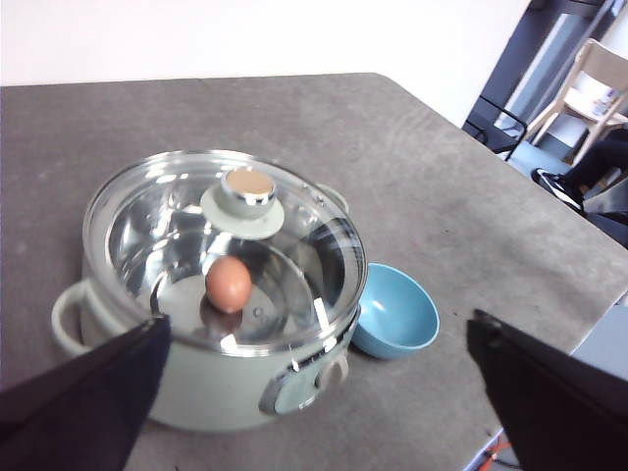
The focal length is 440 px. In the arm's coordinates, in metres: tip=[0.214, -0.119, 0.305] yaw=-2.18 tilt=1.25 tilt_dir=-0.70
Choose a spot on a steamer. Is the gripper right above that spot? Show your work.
Steamer: at (211, 295)
Going straight down, the gripper lands: below the image
Gap right in the image ~ -0.044 m
Gap up in the image ~ 0.198 m
Image right, in the arm's axes = (cos(yaw), sin(yaw)) = (cos(-2.18), sin(-2.18)) = (-0.572, -0.820)
Image up, in the arm's axes = (-sin(yaw), cos(yaw)) = (0.820, -0.572)
Move = gap right * image right + gap up * image up = -0.044 * (-0.572, -0.820) + 0.198 * (0.820, -0.572) = (0.188, -0.077) m
New position = tip + move = (0.214, -0.119) + (0.188, -0.077) = (0.402, -0.196) m
Length of the move = sqrt(0.188**2 + (-0.077)**2) = 0.203 m
Lined up (within 0.02 m)? 0.203 >= 0.02, so no
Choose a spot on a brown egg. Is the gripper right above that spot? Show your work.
Brown egg: at (228, 283)
Going straight down, the gripper lands: below the image
Gap right in the image ~ -0.032 m
Gap up in the image ~ 0.205 m
Image right, in the arm's axes = (cos(yaw), sin(yaw)) = (cos(-2.18), sin(-2.18)) = (-0.572, -0.820)
Image up, in the arm's axes = (-sin(yaw), cos(yaw)) = (0.820, -0.572)
Move = gap right * image right + gap up * image up = -0.032 * (-0.572, -0.820) + 0.205 * (0.820, -0.572) = (0.186, -0.091) m
New position = tip + move = (0.214, -0.119) + (0.186, -0.091) = (0.400, -0.210) m
Length of the move = sqrt(0.186**2 + (-0.091)**2) = 0.207 m
Lined up (within 0.02 m)? 0.207 >= 0.02, so no
